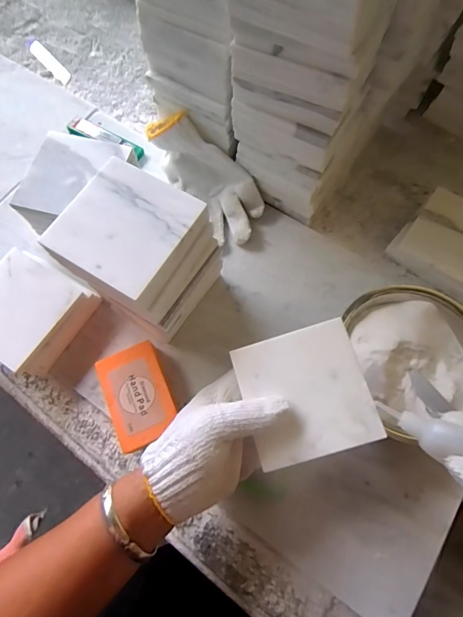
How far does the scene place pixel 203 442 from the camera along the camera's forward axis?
29.5cm

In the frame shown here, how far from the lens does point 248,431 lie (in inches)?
11.97

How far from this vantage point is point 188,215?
31.7cm

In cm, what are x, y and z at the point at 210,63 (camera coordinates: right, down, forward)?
(-1.9, -22.4, 34.5)

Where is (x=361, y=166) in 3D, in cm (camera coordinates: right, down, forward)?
(17.3, -19.0, 51.0)

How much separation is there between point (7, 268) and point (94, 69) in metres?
0.364

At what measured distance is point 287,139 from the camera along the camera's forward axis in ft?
1.187

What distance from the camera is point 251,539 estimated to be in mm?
372

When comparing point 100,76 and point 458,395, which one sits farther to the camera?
point 100,76

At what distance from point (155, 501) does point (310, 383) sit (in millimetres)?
149

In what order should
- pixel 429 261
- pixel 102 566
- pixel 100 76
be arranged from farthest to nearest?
pixel 100 76, pixel 429 261, pixel 102 566

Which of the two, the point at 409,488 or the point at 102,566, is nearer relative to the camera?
the point at 102,566

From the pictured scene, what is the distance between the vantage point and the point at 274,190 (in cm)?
46.1

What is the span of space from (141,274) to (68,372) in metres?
0.191

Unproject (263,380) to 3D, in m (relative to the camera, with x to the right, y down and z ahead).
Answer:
(0.027, 0.060, 0.331)

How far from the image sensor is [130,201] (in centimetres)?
32.4

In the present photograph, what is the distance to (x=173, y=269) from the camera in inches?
13.01

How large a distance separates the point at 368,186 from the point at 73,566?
0.497 metres

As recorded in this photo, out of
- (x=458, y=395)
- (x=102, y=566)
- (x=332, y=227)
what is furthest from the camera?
(x=332, y=227)

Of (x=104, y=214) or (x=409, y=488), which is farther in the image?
(x=409, y=488)

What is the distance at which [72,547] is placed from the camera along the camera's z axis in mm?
288

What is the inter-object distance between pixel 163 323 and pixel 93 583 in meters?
0.204

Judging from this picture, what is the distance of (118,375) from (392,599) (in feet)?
1.033
